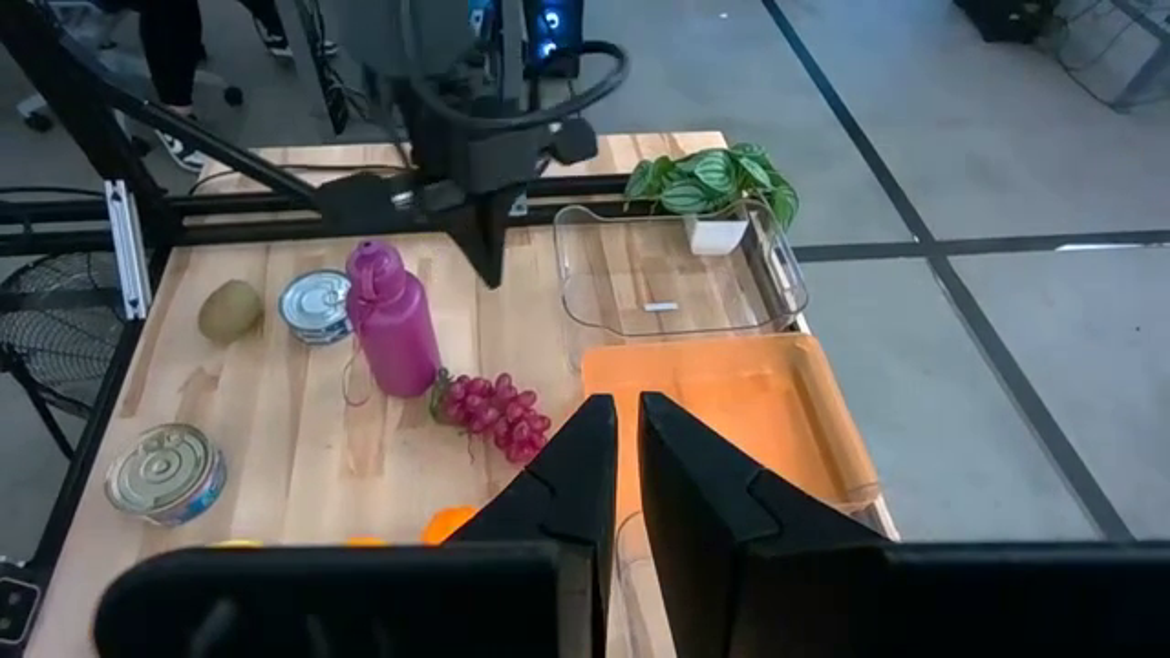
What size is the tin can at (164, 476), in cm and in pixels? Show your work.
Real size ≈ 8.5 cm
Endpoints: (135, 447), (201, 513)
Apparent size = √((201 − 135)² + (513 − 447)²) = 93 px
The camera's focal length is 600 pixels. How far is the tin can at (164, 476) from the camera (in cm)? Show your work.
Depth = focal length × real size ÷ apparent size = 600 × 8.5 ÷ 93 = 54.8 cm
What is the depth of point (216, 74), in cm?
225.0
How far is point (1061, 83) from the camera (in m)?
2.681
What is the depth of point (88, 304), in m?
1.131
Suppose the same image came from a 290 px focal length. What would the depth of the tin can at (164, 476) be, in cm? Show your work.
Depth = focal length × real size ÷ apparent size = 290 × 8.5 ÷ 93 = 26.5 cm
